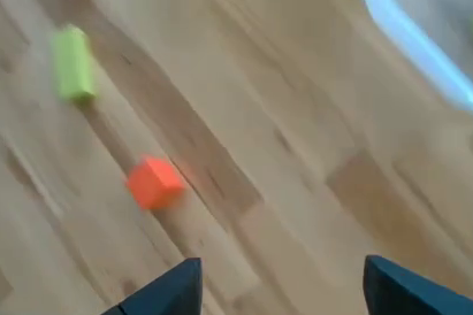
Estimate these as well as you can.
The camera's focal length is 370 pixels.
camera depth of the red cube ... 29.6 centimeters
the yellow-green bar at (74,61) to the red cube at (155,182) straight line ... 14.6 centimeters
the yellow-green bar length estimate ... 6.9 centimeters
